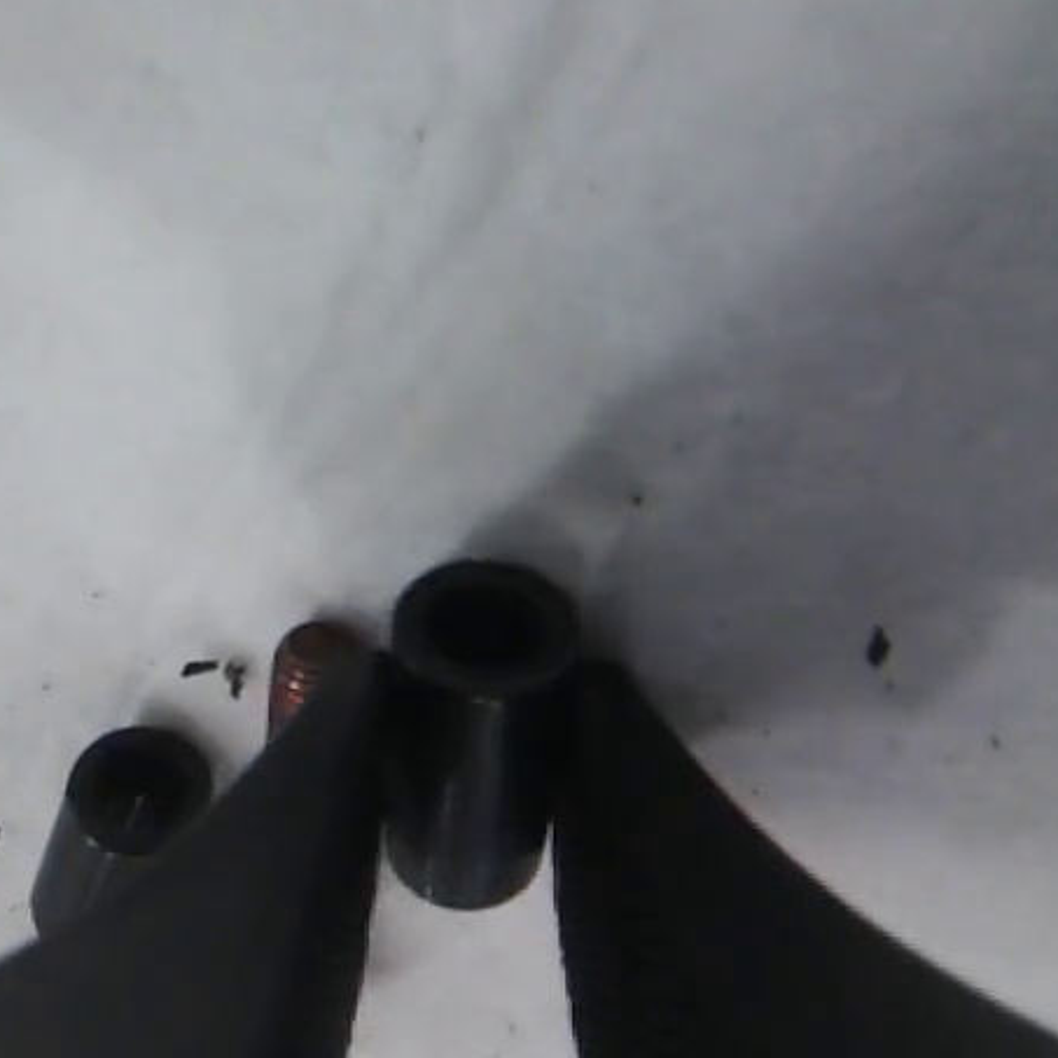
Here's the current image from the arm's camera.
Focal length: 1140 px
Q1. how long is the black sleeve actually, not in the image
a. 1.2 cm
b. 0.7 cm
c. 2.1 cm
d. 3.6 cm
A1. d. 3.6 cm

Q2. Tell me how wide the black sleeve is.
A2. 1.5 cm

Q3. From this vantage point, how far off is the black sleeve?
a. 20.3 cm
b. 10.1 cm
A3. b. 10.1 cm

